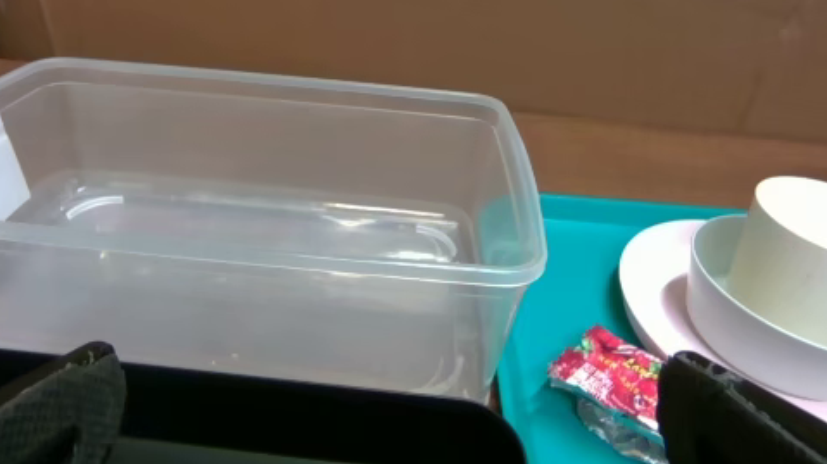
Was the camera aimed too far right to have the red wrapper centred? No.
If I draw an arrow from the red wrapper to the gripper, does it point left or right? Left.
